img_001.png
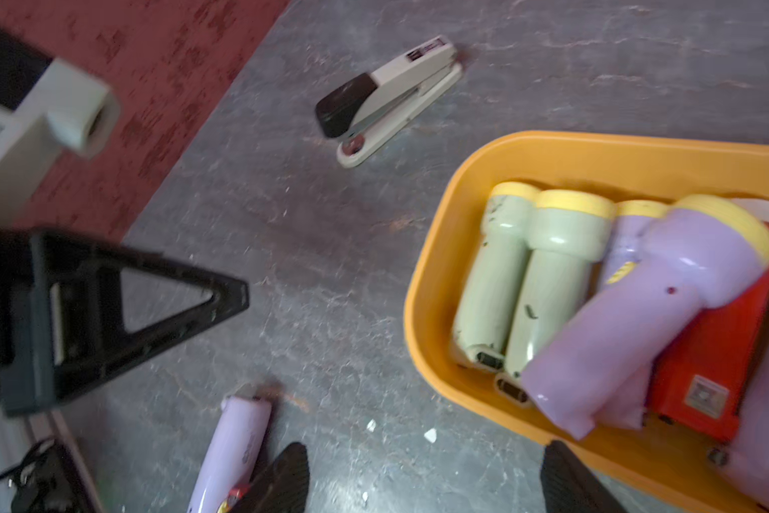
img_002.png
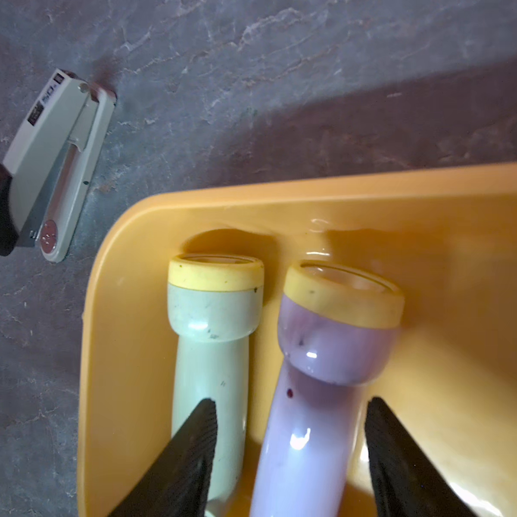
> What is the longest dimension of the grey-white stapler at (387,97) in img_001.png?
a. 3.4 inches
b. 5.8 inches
b
